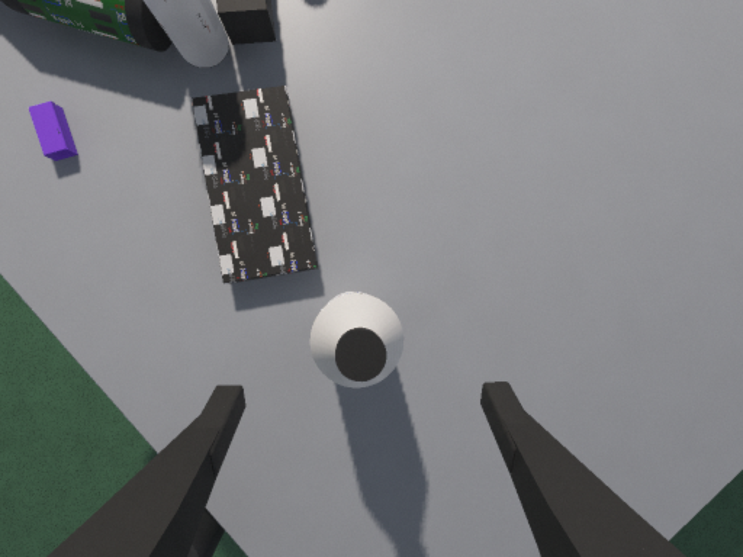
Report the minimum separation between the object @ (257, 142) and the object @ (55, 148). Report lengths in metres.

Approximately 0.132 meters

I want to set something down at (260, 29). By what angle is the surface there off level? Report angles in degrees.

Approximately 90 deg

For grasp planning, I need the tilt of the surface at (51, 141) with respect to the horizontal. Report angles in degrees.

Approximately 0 deg

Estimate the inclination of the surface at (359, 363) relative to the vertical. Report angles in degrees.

Approximately 90 deg

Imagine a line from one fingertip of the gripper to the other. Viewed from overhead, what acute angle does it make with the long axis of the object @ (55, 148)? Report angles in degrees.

Approximately 72 deg

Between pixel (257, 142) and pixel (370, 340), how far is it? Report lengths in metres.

Approximately 0.271 meters

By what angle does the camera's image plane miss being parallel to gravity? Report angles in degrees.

Approximately 86 deg

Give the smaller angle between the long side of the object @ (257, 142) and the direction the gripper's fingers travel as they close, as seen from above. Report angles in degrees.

Approximately 80 deg

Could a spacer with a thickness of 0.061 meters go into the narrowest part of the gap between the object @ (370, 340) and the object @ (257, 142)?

Nope

